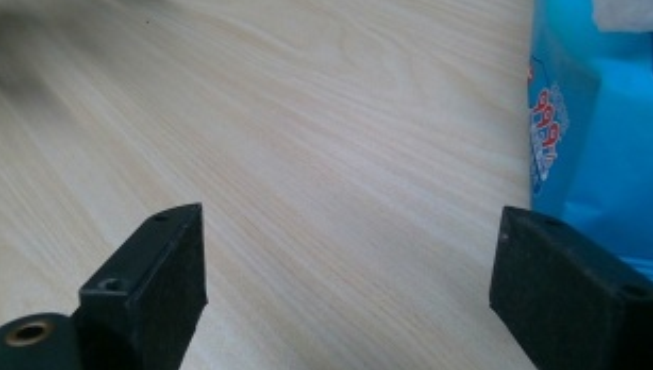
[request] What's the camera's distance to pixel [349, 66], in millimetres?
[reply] I'd say 213mm.
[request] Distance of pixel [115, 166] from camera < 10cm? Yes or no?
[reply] no
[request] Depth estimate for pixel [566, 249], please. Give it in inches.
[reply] That's 3.1in.
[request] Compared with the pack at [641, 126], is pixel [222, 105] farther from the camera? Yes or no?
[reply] yes
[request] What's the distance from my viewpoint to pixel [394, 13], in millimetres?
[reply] 232mm.
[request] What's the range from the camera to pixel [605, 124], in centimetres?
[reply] I'd say 10.2cm.
